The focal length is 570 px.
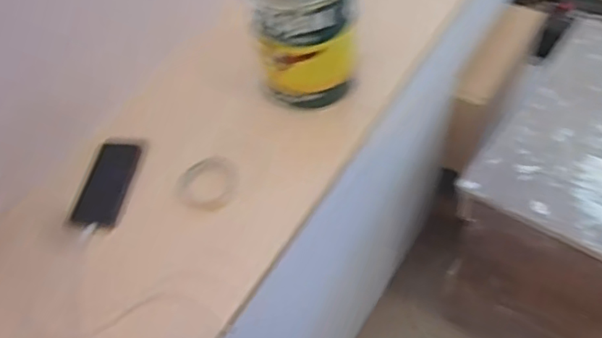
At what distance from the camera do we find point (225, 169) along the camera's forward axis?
90.4cm

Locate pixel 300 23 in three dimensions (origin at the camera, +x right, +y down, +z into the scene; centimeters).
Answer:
(0.0, -20.9, 83.6)

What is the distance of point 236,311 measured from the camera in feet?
2.56

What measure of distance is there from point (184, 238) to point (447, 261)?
91.7 centimetres

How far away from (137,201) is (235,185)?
0.16m

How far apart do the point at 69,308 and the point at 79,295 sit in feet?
0.07

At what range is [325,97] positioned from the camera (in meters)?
0.99

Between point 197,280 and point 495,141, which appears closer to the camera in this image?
point 197,280

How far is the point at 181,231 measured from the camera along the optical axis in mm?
856

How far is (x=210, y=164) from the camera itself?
2.962ft

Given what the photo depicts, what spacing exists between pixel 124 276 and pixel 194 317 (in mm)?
129

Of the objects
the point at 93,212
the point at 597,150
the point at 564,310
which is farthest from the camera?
the point at 564,310

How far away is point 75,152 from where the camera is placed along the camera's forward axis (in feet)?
3.13

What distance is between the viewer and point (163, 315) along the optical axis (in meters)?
0.77

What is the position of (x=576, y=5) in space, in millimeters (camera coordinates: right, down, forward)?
(994, -588, 2081)

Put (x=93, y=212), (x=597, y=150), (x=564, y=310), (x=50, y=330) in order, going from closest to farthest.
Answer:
(x=50, y=330)
(x=93, y=212)
(x=597, y=150)
(x=564, y=310)

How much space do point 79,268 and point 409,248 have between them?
991mm

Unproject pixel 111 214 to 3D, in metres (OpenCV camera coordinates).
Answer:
(-0.295, 0.072, 0.891)

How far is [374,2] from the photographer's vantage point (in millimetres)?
1118

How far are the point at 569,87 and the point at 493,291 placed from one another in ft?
1.72

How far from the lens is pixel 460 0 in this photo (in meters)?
1.12

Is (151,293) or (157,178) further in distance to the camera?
(157,178)

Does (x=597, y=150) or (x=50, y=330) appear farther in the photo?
(x=597, y=150)
